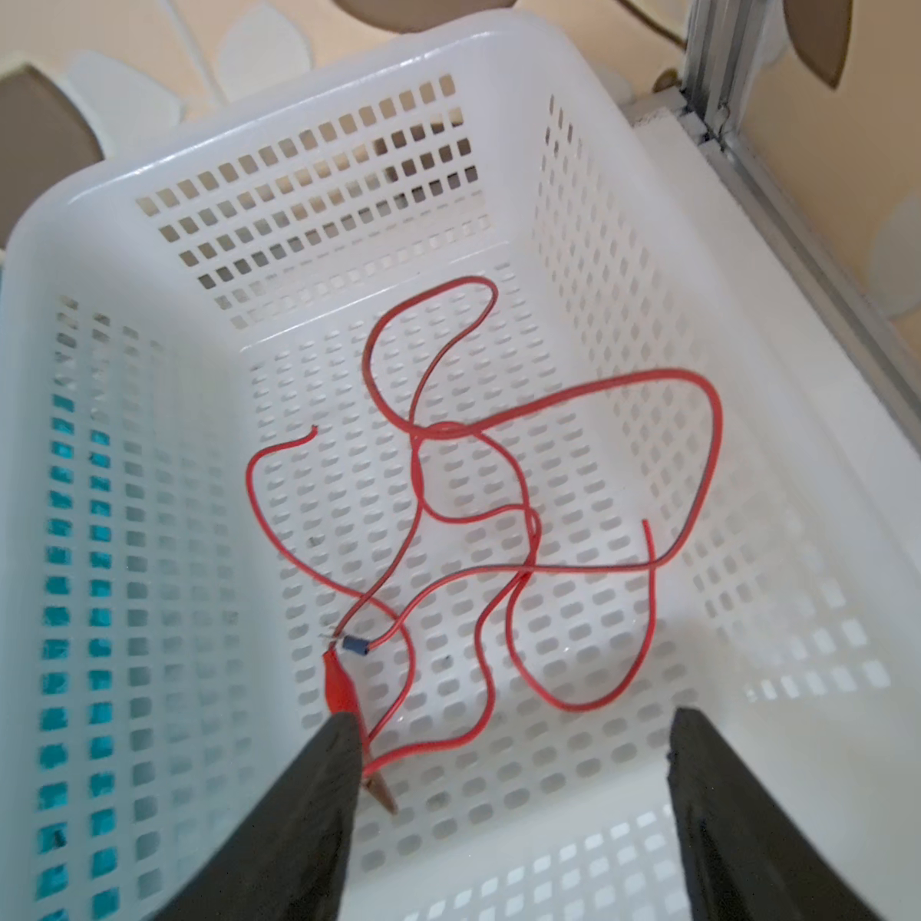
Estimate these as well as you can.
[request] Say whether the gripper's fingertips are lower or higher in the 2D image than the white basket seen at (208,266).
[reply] lower
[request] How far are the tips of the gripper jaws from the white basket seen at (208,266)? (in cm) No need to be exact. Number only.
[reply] 29
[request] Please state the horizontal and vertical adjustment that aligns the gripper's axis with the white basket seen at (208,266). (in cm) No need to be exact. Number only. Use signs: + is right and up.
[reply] [-17, 5]
